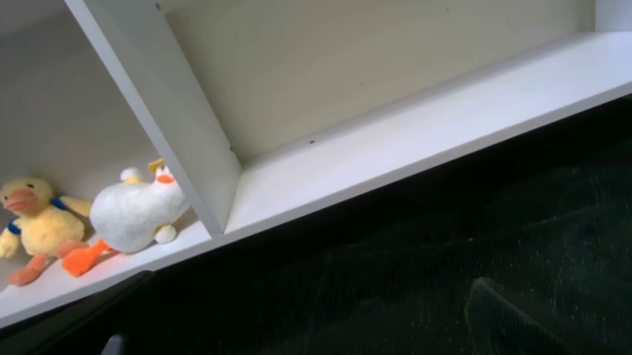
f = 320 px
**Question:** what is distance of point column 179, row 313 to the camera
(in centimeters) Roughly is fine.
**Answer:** Around 39 centimeters.

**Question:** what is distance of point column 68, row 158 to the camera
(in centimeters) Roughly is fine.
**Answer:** Around 44 centimeters.

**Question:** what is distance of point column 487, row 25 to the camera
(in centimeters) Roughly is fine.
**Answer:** Around 43 centimeters.

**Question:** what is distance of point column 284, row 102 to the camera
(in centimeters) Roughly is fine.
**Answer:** Around 45 centimeters.

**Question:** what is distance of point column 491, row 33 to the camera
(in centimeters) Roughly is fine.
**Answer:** Around 44 centimeters.

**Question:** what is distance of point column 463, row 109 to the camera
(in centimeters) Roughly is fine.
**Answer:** Around 37 centimeters.

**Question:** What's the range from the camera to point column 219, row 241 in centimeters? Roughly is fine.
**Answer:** Around 32 centimeters.

